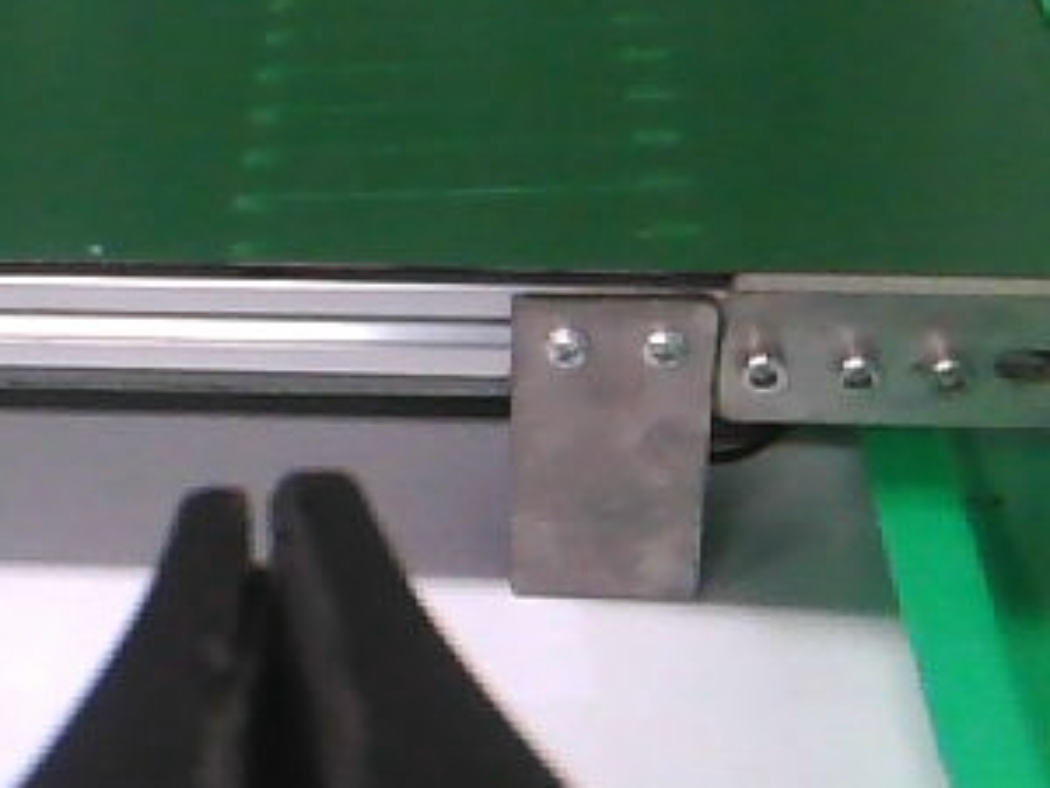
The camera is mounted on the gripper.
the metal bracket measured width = 3 centimetres
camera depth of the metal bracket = 29 centimetres
